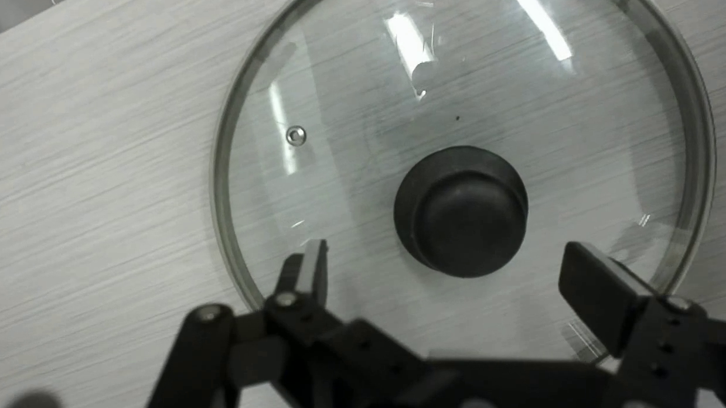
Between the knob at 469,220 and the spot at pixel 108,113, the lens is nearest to the knob at 469,220.
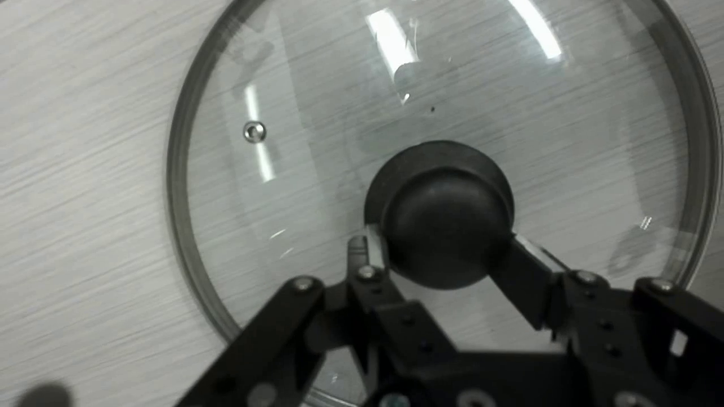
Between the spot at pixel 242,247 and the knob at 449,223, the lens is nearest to the knob at 449,223.
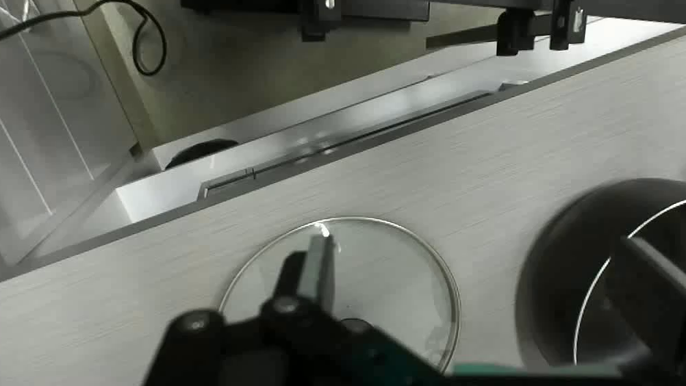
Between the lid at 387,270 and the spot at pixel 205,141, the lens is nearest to the lid at 387,270.
